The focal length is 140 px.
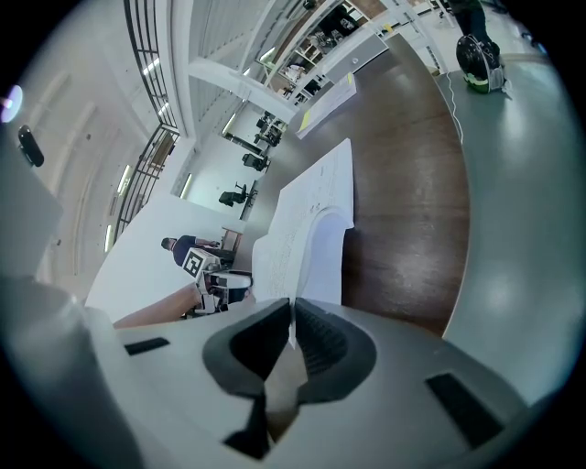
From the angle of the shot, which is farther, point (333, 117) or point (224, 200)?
point (224, 200)

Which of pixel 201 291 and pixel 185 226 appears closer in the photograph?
pixel 201 291

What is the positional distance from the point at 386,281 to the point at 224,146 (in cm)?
570.0

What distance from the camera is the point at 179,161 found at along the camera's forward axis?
2846mm

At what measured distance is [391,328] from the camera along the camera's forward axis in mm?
53

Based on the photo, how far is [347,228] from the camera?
17.6 cm

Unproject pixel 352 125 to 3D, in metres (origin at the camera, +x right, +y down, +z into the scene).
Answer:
(0.124, -0.216, 0.234)

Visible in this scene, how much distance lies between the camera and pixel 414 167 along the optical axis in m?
0.120

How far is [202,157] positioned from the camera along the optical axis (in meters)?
3.885

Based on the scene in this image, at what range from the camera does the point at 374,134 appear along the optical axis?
181mm

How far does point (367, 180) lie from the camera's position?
6.83 inches

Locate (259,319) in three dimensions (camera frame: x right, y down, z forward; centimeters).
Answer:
(-1.8, 5.1, 7.1)

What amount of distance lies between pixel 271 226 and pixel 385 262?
326 mm

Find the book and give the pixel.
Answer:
[315, 220]

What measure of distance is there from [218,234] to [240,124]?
16.743ft

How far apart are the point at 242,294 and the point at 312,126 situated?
55.9 cm

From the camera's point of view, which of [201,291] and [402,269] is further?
[201,291]

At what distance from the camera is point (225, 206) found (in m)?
4.343
